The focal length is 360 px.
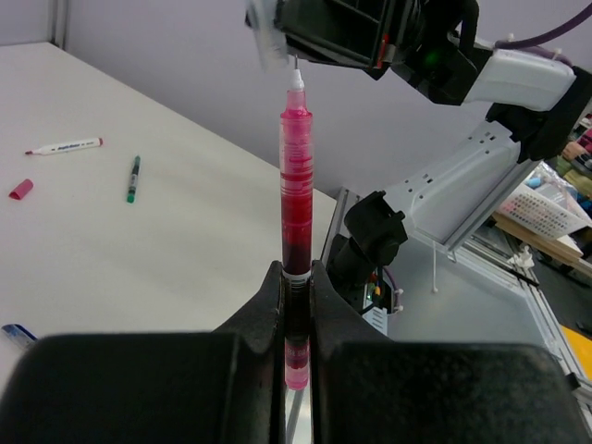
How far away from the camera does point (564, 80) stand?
0.427 m

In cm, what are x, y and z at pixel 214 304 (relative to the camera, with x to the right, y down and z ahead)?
(-10.9, 10.1, 45.1)

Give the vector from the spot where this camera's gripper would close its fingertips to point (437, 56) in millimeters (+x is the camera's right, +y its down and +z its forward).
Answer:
(120, -164, 166)

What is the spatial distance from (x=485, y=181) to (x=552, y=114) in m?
0.331

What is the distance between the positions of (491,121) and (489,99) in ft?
0.417

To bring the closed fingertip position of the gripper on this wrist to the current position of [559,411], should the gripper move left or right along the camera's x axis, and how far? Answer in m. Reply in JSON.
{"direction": "right", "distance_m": 0.023}

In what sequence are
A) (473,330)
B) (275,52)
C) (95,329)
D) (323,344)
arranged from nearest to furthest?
1. (323,344)
2. (275,52)
3. (95,329)
4. (473,330)

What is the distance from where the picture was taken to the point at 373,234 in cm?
50.5

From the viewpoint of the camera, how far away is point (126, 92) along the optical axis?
0.749m

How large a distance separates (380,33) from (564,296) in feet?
12.237

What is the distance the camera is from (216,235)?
1.795ft

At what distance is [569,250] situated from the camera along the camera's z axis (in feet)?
3.435

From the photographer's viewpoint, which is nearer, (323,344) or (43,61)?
(323,344)

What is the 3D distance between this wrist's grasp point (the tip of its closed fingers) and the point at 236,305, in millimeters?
339

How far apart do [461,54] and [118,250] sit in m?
0.430

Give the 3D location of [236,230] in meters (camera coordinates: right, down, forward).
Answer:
(-0.103, 0.012, 0.577)

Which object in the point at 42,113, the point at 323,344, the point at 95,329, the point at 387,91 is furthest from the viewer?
the point at 387,91

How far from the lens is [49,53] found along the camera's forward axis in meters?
0.737

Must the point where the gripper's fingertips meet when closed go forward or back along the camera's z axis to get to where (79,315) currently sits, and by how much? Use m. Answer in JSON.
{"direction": "forward", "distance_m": 0.217}

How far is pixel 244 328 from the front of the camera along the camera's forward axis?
3.23 inches

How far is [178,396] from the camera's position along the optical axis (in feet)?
0.116

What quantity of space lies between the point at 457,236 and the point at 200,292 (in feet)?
2.057

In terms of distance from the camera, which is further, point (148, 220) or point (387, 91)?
point (387, 91)

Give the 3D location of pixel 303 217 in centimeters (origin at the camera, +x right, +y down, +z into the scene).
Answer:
(0.1, -0.2, 11.1)

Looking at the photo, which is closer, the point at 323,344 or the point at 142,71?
the point at 323,344

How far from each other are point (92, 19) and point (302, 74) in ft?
1.577

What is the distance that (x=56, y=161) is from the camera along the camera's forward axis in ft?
1.685
